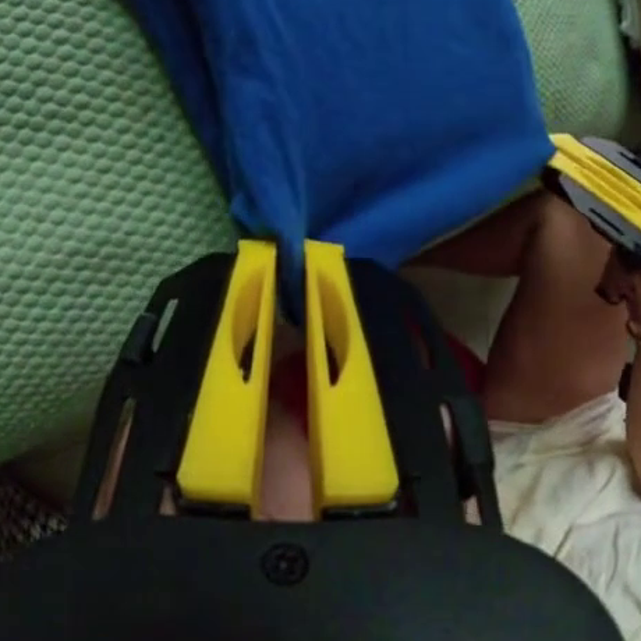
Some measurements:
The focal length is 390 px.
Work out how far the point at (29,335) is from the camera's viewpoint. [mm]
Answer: I'd estimate 178 mm.
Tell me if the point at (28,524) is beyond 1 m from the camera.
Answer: nope
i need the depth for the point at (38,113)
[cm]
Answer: About 14.2 cm from the camera.
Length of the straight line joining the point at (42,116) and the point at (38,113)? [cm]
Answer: Roughly 0.3 cm.
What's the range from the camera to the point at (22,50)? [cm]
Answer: The point at (22,50) sits about 12.4 cm away.
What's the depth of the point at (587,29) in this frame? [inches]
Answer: 12.7 in.
